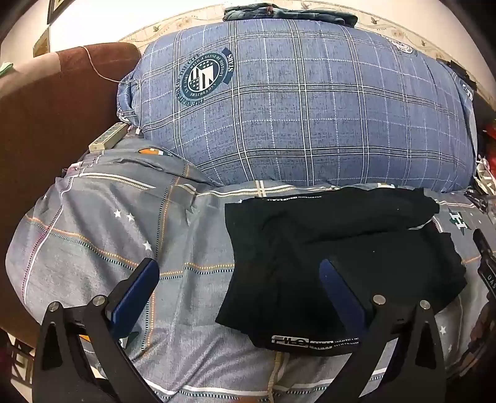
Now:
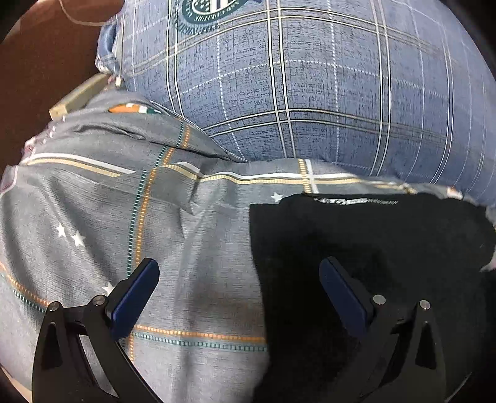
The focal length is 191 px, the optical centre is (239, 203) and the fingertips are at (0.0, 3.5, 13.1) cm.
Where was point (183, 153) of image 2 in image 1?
[185, 180]
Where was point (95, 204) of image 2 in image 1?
[139, 200]
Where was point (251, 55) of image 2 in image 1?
[223, 120]
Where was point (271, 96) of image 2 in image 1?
[235, 144]
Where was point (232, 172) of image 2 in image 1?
[215, 190]
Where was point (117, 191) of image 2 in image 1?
[152, 195]
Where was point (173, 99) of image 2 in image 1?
[178, 147]
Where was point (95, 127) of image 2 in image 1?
[131, 161]
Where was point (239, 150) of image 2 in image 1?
[219, 178]
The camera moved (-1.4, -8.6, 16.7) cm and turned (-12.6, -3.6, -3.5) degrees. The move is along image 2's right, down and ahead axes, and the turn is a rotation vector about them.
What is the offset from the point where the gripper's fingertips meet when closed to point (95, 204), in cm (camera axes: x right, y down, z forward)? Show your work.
Match in image 1: (139, 200)
Lens distortion: too large to triangulate
Estimated depth ~ 15.5 cm
Right of the camera ~ -14.8 cm
Down from the camera ~ 0.1 cm
From the fingertips = (right, down, depth) - fingertips = (-14.8, 0.1, 15.5) - (0.0, 3.5, 13.1) = (-14.8, -3.4, 2.4) cm
Would closing now pinch that exact spot? no
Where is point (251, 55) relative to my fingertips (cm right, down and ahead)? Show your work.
Match in image 1: (223, 120)
Lens distortion: too large to triangulate
Estimated depth ~ 19.3 cm
Right of the camera ~ 1.5 cm
Down from the camera ~ -19.2 cm
From the fingertips = (right, down, depth) - fingertips = (1.5, -19.2, 19.3) - (0.0, 3.5, 13.1) = (1.5, -22.7, 6.2) cm
Would closing now pinch that exact spot? no
